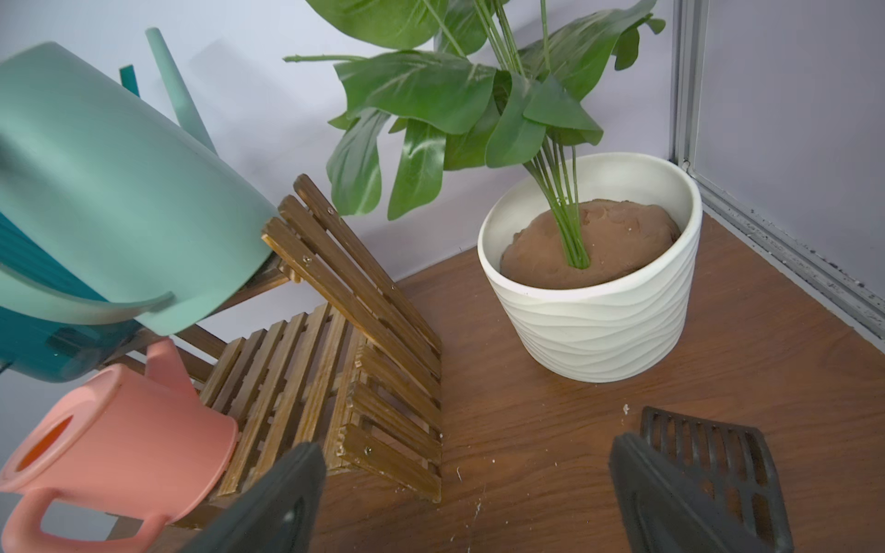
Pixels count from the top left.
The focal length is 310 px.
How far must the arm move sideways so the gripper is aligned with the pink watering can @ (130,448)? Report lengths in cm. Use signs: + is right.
-27.0
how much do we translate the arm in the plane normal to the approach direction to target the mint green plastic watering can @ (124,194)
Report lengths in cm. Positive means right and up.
[-21.9, 4.3]
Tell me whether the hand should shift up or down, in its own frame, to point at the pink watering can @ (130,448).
down
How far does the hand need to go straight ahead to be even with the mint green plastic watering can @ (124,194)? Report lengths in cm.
14.1
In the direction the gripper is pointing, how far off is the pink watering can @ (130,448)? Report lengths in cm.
10.6
